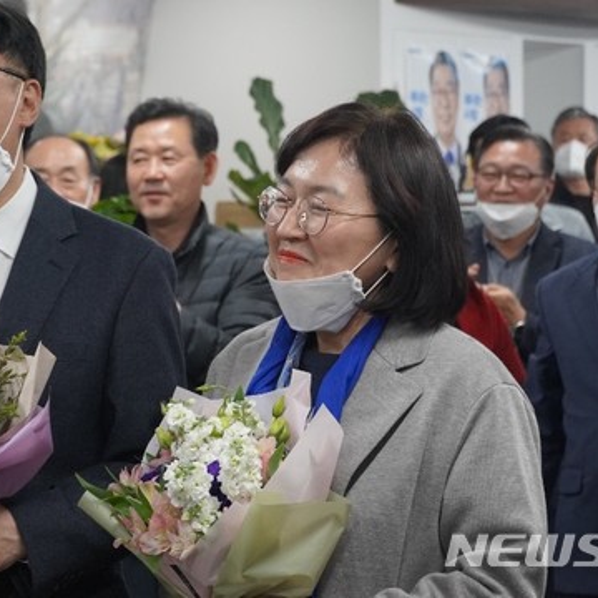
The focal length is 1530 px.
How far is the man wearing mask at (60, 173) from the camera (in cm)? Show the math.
Edges: (34, 141), (97, 201)
Actual size: about 29.0 cm
Size in pixels = sqrt((97 - 34)^2 + (201 - 141)^2) = 87 px
Distance from the camera = focal length * actual size / size in pixels = 1530 * 29.0 / 87 = 510.0 cm
